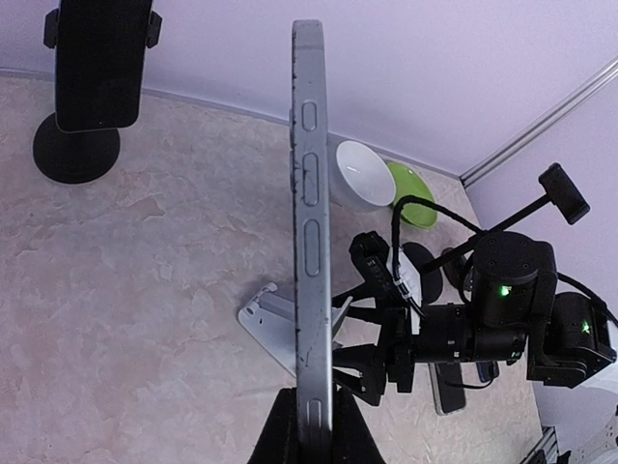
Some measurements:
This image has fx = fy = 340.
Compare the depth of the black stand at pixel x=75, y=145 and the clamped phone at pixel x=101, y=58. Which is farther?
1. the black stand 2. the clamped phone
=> 1.
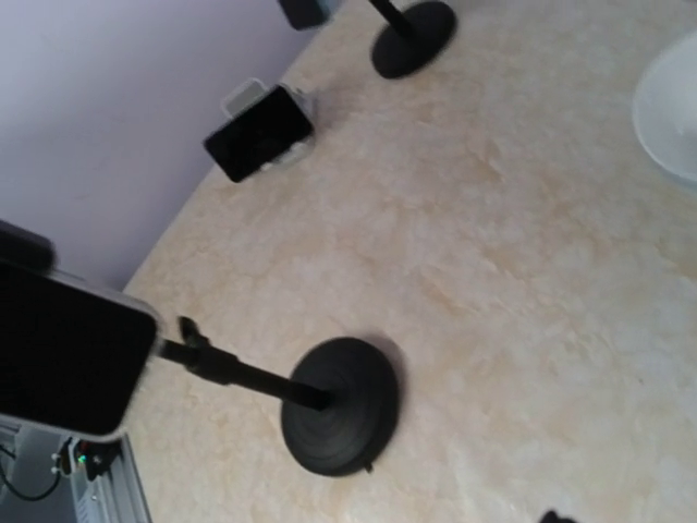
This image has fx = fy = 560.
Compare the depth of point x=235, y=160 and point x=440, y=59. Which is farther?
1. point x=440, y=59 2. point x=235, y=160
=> 2.
